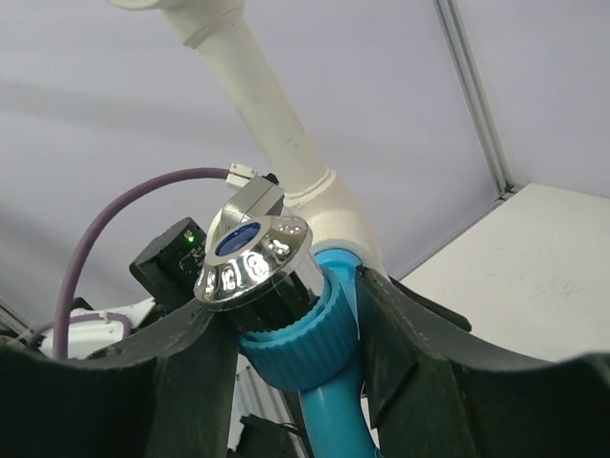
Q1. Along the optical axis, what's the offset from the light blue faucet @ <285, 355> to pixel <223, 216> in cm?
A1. Pixel <223, 216> is 12.1 cm farther back.

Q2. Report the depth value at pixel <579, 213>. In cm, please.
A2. Maybe 72.4 cm.

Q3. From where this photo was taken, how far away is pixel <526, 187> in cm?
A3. I'd say 87.1 cm.

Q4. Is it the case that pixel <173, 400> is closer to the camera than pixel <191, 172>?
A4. Yes.

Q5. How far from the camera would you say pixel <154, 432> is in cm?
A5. Roughly 6.2 cm from the viewpoint.

